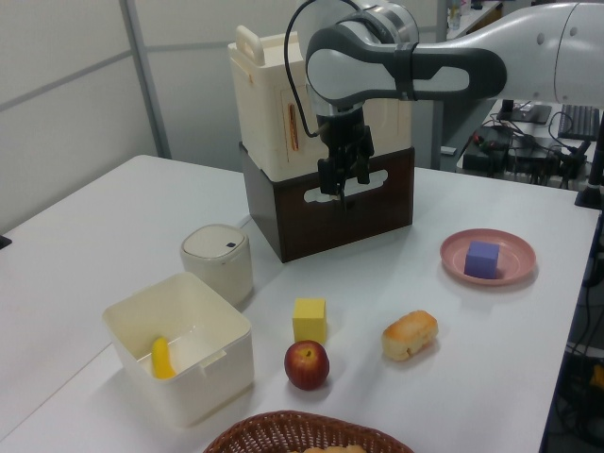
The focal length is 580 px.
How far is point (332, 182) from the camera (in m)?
0.916
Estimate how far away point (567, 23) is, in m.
0.608
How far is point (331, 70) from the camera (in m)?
0.720
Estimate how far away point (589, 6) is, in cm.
61.4
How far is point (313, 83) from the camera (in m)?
0.751
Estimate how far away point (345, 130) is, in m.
0.900
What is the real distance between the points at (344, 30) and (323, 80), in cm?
6.6
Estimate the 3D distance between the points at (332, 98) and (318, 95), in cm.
12.4
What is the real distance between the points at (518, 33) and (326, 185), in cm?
39.2
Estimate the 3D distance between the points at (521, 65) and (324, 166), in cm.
35.6
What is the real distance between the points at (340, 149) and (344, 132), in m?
0.033
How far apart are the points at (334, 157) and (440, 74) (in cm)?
28.8
